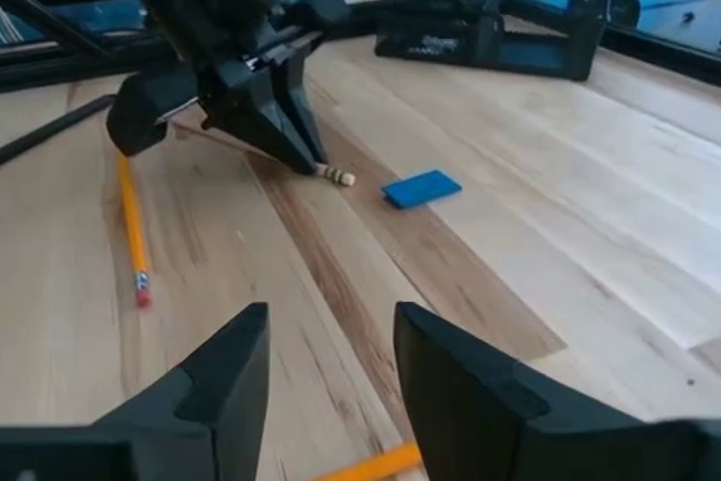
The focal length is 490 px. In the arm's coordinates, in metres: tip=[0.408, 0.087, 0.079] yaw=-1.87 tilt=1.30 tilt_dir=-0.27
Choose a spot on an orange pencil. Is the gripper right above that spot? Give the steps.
Orange pencil: pixel (354, 477)
Spot straight below the gripper: below the image
Gap right in the image ≈ 0.002 m
Gap up in the image ≈ 0.008 m
Image right, in the arm's axes = (cos(yaw), sin(yaw)) = (cos(-1.87), sin(-1.87)) = (-0.295, -0.956)
Image up, in the arm's axes = (-sin(yaw), cos(yaw)) = (0.956, -0.295)
Move = gap right × image right + gap up × image up = 0.002 × (-0.295, -0.956) + 0.008 × (0.956, -0.295) = (0.007, -0.004) m
New position = tip + move = (0.408, 0.087) + (0.007, -0.004) = (0.415, 0.083) m
Length of the move = √(0.007² + (-0.004)²) = 0.008 m
Lined up (within 0.02 m)? 0.008 < 0.02, so yes
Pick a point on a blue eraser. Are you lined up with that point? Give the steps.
Blue eraser: pixel (427, 185)
Spot straight below the gripper: below the image
Gap right in the image ≈ 0.065 m
Gap up in the image ≈ 0.186 m
Image right, in the arm's axes = (cos(yaw), sin(yaw)) = (cos(-1.87), sin(-1.87)) = (-0.295, -0.956)
Image up, in the arm's axes = (-sin(yaw), cos(yaw)) = (0.956, -0.295)
Move = gap right × image right + gap up × image up = 0.065 × (-0.295, -0.956) + 0.186 × (0.956, -0.295) = (0.159, -0.117) m
New position = tip + move = (0.408, 0.087) + (0.159, -0.117) = (0.567, -0.030) m
Length of the move = √(0.159² + (-0.117)²) = 0.197 m
Lined up (within 0.02 m)? 0.197 ≥ 0.02, so no
